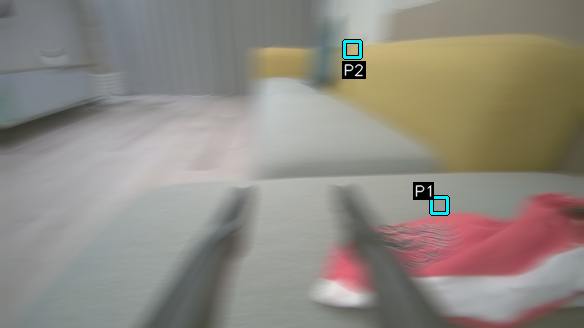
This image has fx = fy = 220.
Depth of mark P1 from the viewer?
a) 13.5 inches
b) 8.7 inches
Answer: a) 13.5 inches
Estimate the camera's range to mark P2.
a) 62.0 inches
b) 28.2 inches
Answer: a) 62.0 inches
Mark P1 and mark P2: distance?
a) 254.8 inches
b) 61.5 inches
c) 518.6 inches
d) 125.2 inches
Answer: b) 61.5 inches
